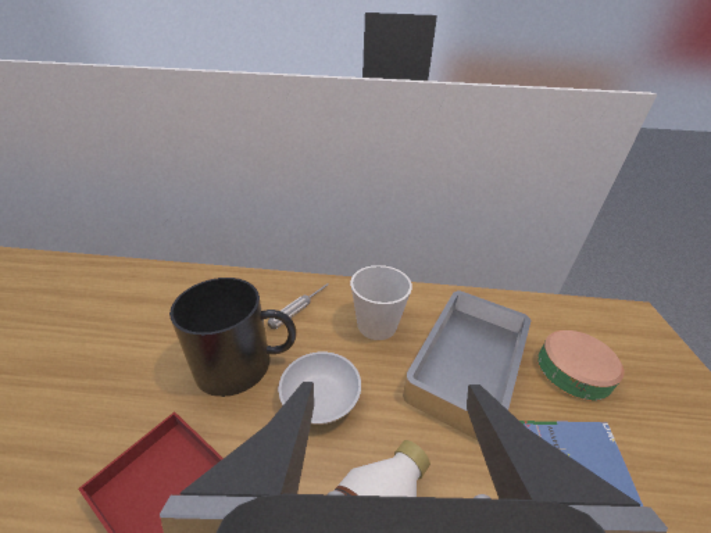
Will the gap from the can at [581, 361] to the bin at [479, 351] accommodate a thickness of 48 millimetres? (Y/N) N
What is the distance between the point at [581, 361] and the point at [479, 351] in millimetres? around 112 millimetres
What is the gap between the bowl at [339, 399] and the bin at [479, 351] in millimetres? around 49 millimetres
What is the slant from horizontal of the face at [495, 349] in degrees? around 0 degrees
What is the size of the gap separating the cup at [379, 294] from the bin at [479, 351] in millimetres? around 43 millimetres
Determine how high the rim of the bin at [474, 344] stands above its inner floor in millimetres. around 30 millimetres
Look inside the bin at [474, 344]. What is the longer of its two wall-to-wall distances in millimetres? around 169 millimetres
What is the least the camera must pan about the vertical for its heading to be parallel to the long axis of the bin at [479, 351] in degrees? around 30 degrees
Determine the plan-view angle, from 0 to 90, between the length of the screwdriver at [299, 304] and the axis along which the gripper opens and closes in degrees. around 53 degrees
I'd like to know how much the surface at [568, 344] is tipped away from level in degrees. around 0 degrees
